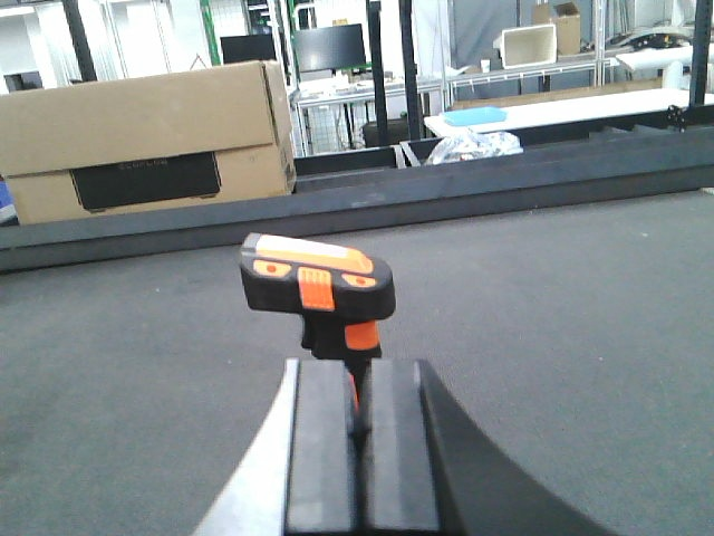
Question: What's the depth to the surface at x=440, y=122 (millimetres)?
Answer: 2353 mm, roughly.

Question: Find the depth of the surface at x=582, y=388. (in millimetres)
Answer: 477 mm.

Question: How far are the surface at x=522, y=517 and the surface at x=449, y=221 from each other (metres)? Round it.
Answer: roughly 0.89 m

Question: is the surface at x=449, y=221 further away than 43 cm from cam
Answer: Yes

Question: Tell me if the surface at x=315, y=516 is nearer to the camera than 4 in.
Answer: Yes

